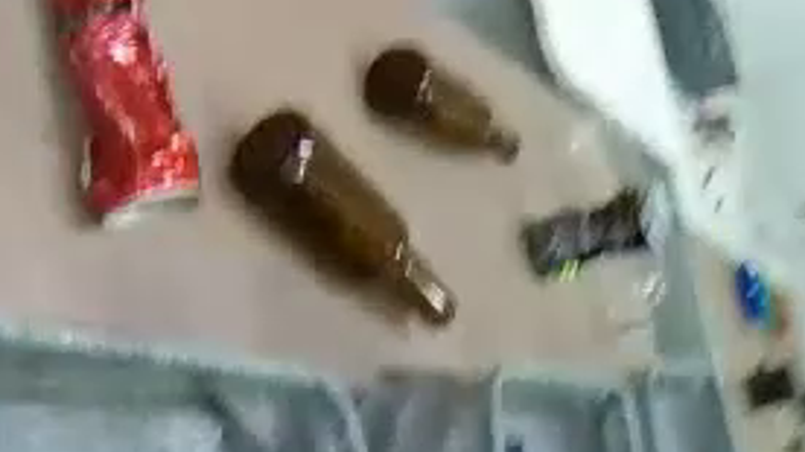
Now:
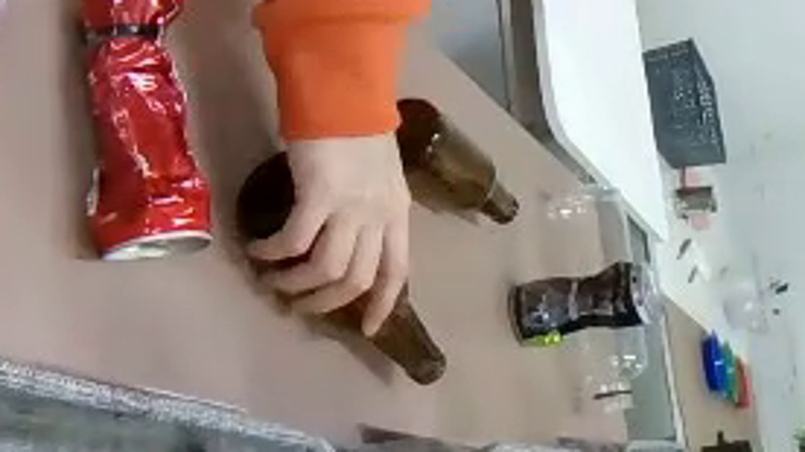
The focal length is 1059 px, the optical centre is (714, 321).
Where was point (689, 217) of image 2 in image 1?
[711, 147]
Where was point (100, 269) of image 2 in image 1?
[100, 236]
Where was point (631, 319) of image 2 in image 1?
[640, 242]
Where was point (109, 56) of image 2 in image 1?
[87, 34]
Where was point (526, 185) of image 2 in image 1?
[528, 122]
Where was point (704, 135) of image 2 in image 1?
[715, 62]
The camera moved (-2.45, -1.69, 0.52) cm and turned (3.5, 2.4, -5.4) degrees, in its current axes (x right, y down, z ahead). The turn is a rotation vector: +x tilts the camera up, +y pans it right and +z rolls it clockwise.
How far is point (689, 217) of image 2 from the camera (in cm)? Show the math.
Match in image 1: (711, 147)
Lens distortion: small
Corrected for the turn = (711, 147) rotated by (-3.5, -2.4, 5.4) degrees = (680, 211)
Shift in x = 680 - 689 = -9 px, too small to triangulate
Depth by eye ≈ 250.7 cm
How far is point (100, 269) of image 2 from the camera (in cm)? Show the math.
Match in image 1: (100, 236)
Lens distortion: too large to triangulate
Depth by eye ≈ 41.1 cm
